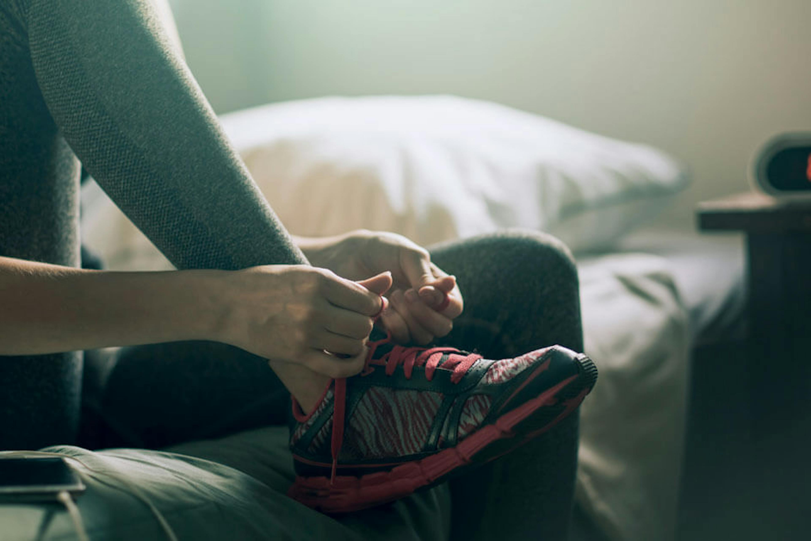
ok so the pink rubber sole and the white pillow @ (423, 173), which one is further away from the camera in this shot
The white pillow.
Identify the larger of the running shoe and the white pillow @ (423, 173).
The white pillow.
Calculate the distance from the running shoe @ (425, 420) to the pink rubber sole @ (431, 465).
3.6 cm.
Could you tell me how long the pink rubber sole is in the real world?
23.3 cm.
